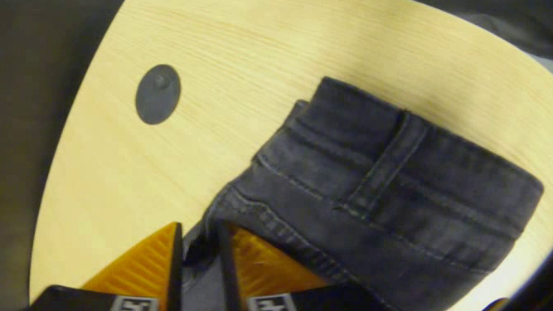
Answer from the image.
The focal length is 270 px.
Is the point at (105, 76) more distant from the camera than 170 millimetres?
yes

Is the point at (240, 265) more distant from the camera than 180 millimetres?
no

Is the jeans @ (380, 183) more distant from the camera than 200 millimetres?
no

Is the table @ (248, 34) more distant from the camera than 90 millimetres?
yes

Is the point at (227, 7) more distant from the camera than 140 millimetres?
yes

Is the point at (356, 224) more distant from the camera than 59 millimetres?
yes

